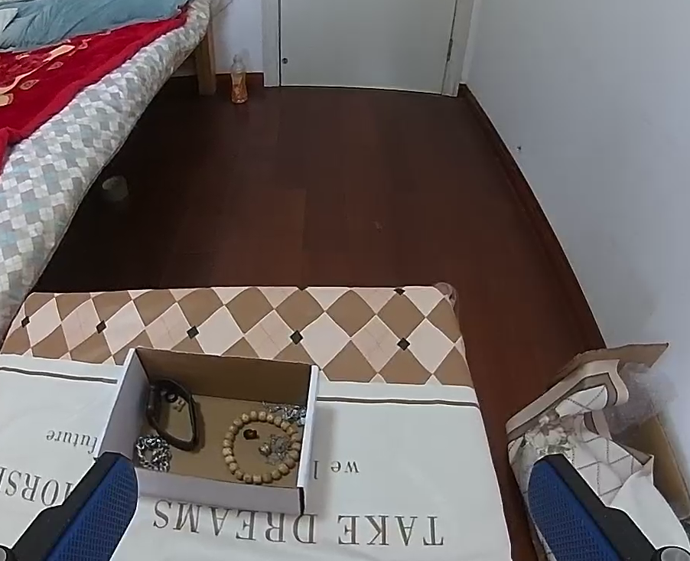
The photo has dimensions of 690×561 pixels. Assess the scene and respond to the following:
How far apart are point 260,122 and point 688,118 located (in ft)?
5.17

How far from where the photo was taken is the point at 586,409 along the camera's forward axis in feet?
2.30

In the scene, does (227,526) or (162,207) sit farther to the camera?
(162,207)

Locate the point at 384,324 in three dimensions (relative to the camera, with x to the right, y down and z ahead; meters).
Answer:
(0.046, 0.051, 0.550)

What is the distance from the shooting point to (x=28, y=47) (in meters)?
1.39

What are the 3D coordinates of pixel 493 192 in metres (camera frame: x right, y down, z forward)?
(0.523, -0.317, 1.601)

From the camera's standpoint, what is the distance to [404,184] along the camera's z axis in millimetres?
1581

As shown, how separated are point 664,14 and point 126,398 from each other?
46.02 inches

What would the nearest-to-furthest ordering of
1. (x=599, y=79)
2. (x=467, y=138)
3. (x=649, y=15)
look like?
(x=649, y=15) < (x=599, y=79) < (x=467, y=138)

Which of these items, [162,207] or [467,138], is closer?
[162,207]

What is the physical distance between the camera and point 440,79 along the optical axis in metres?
2.15

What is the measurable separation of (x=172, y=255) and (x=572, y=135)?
1188mm

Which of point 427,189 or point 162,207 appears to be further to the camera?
point 427,189

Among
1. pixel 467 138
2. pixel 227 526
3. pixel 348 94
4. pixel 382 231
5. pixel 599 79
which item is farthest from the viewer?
pixel 348 94

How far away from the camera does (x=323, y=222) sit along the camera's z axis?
4.613 ft

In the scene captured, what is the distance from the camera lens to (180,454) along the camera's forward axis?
1.359ft

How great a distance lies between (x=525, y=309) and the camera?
121.4cm

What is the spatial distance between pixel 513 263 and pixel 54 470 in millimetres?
1268

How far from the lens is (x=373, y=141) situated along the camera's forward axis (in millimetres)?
1789

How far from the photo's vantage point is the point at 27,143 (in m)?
0.78

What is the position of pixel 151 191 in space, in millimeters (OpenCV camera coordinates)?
(-652, -310, 1487)

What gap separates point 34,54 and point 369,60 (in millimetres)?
1481

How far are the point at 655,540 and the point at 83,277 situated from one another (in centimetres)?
146.6
